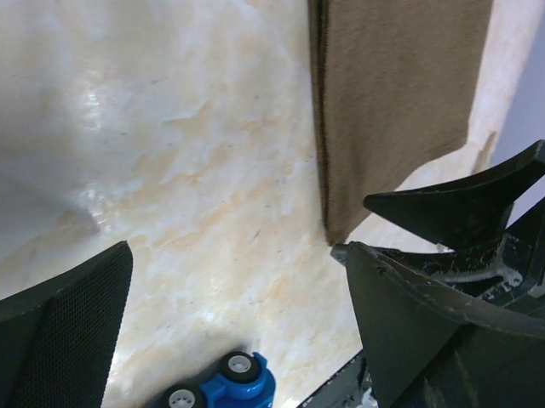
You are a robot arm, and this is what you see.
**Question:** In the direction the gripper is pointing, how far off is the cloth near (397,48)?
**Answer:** 19.1 cm

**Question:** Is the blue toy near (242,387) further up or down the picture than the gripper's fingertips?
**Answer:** Down

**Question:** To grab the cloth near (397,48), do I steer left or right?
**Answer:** Right

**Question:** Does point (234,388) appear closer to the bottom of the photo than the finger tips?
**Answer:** Yes

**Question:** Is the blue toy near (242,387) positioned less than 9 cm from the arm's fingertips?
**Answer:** No

